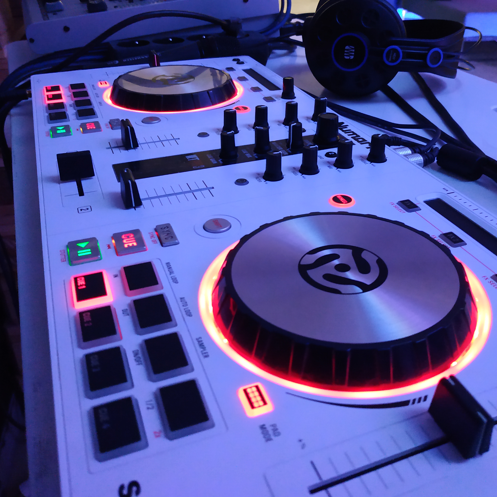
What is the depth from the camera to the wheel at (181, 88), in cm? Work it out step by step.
Edges: (111, 89), (237, 89)
Actual size across the line of sight ≈ 11.5 cm
Size in the image = 237 − 111 = 126 px
Focal length ≈ 520 px
Depth = focal length × actual size / size in the image = 520 × 11.5 / 126 = 47.5 cm
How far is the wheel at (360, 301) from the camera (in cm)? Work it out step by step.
Edges: (210, 300), (474, 298)
Actual size across the line of sight ≈ 11.5 cm
Size in the image = √((474 − 210)² + (300 − 298)²) = 264 px
Depth = focal length × actual size / size in the image = 520 × 11.5 / 264 = 22.7 cm
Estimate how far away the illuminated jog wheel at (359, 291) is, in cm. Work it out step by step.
Edges: (211, 305), (475, 305)
Actual size across the line of sight ≈ 11.5 cm
Size in the image = 475 − 211 = 264 px
Depth = focal length × actual size / size in the image = 520 × 11.5 / 264 = 22.7 cm
